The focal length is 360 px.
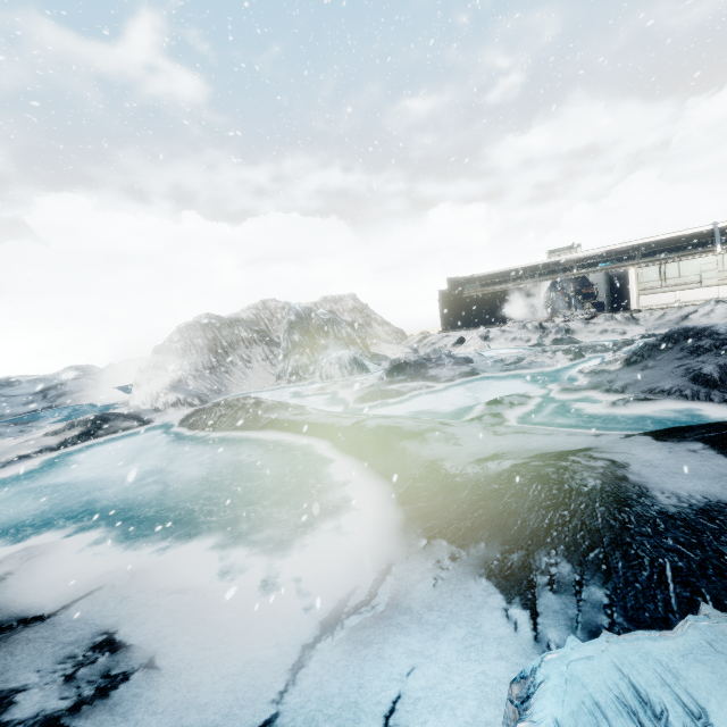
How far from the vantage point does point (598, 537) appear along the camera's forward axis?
3.82 metres

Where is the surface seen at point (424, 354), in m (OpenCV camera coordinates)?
(3.02, -0.42, 18.05)

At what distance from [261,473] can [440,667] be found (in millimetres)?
6719

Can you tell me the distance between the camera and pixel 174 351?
2205 cm

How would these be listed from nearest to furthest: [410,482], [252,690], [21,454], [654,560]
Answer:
[252,690] → [654,560] → [410,482] → [21,454]

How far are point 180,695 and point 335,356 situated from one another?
19.0 m

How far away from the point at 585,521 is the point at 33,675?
585 cm

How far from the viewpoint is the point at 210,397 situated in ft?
65.3

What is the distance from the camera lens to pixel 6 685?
3465mm

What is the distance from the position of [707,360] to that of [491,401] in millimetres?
5403

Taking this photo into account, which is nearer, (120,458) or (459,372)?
(120,458)

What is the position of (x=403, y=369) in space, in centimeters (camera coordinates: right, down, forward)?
(192, 30, 1730)

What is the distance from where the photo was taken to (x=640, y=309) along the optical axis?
23281 millimetres

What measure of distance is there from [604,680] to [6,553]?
9.10m

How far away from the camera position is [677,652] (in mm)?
2201

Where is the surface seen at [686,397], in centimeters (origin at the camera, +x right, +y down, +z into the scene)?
(779, 81, 876)

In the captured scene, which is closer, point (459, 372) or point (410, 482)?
point (410, 482)

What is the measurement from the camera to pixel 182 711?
3135 millimetres

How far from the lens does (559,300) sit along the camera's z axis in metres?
33.9

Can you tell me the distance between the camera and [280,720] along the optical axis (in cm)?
291

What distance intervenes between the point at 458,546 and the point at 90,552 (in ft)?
20.3

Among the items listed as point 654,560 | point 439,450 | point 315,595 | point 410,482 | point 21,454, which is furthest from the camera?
point 21,454

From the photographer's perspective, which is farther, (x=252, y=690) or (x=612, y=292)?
(x=612, y=292)
